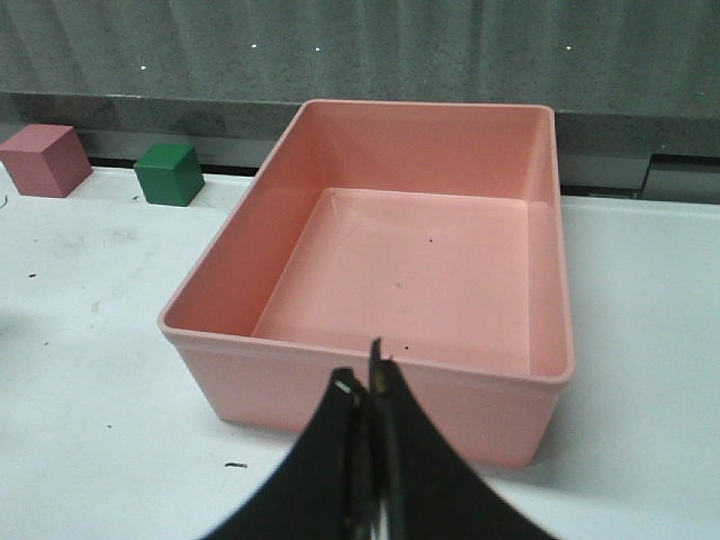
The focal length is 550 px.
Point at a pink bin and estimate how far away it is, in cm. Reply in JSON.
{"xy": [398, 222], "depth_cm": 56.0}
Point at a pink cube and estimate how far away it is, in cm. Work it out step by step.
Position in the image: (46, 162)
Edge pixels: (26, 126), (66, 195)
Apparent span = sqrt((66 - 26)^2 + (195 - 126)^2) = 80 px
Real span: about 9.3 cm
Depth = focal length * real span / apparent span = 550 * 9.3 / 80 = 63.9 cm
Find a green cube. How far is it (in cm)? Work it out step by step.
Position in the image: (169, 171)
Edge pixels: (136, 174), (201, 174)
Apparent span = 201 - 136 = 65 px
Real span: about 6.8 cm
Depth = focal length * real span / apparent span = 550 * 6.8 / 65 = 57.5 cm
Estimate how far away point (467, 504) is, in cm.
6.7
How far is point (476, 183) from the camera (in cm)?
57.3
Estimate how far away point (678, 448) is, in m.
0.36
